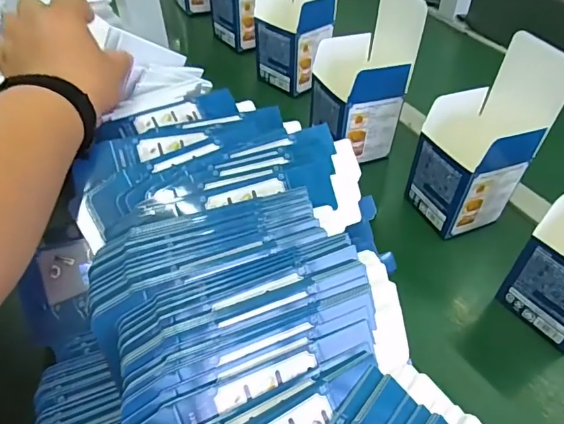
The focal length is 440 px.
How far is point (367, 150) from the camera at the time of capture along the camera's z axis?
557mm

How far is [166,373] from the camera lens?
245 millimetres

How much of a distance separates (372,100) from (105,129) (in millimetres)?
282

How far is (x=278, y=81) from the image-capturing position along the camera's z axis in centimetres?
69.5

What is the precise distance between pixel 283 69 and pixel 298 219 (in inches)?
16.07

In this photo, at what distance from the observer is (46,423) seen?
28.3cm

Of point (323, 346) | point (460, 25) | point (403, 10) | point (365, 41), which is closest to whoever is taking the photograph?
point (323, 346)

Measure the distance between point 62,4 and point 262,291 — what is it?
316mm

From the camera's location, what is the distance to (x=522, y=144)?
441 mm

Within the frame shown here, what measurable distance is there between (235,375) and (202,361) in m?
0.021

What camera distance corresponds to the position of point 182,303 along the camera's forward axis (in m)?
0.271

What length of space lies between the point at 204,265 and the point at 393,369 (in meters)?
0.143

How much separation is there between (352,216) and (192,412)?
21.2cm

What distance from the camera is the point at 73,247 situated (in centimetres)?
38.6

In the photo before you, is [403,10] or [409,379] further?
[403,10]

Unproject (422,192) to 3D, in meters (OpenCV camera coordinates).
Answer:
(0.160, -0.022, 0.496)

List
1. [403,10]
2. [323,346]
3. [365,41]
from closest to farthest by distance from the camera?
[323,346] < [403,10] < [365,41]

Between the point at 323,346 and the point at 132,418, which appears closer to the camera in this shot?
the point at 132,418

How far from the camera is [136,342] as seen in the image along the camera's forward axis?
259 mm

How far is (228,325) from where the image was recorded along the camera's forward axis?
0.263 metres

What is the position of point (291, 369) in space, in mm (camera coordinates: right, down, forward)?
(6, 96, 260)

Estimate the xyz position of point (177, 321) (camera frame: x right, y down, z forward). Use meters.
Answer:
(-0.063, 0.066, 0.263)

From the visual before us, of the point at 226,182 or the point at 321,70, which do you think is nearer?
the point at 226,182
